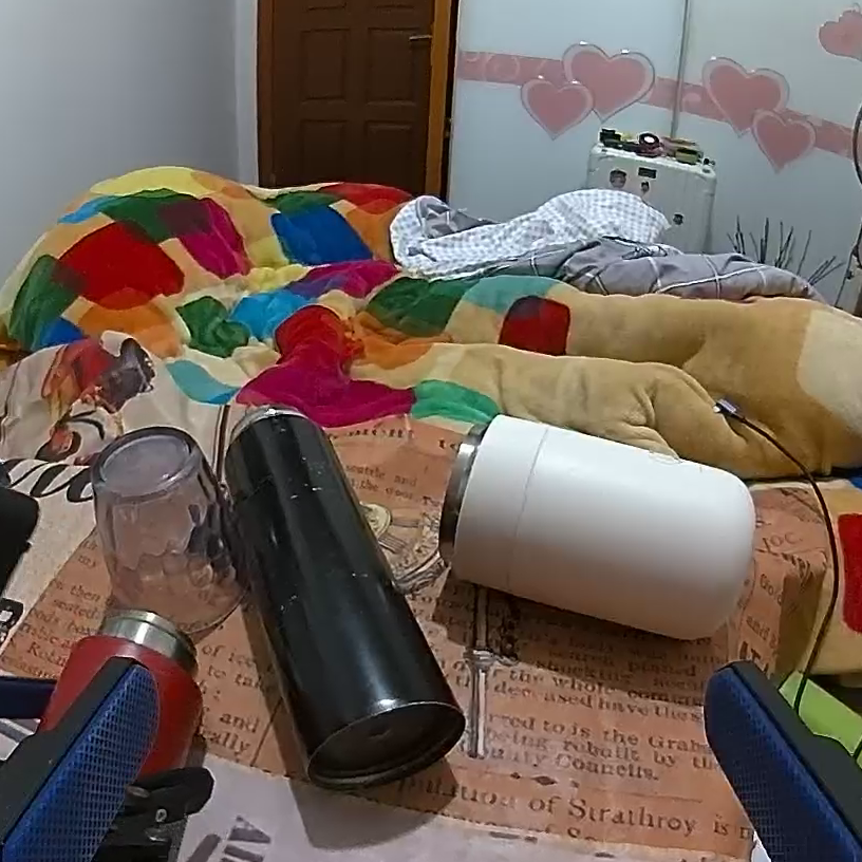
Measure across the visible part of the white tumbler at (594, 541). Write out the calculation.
Real size ≈ 7.9 cm
Edge pixels: (576, 611), (620, 444)
Apparent size = sqrt((620 - 576)^2 + (611 - 444)^2) = 173 px
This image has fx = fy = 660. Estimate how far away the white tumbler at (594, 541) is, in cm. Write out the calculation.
Depth = focal length * real size / apparent size = 660 * 7.9 / 173 = 30.1 cm
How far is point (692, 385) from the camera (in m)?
0.61
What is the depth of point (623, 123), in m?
1.78
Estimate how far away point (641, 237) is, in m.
0.97
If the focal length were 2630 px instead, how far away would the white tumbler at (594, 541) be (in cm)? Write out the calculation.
Depth = focal length * real size / apparent size = 2630 * 7.9 / 173 = 120.1 cm
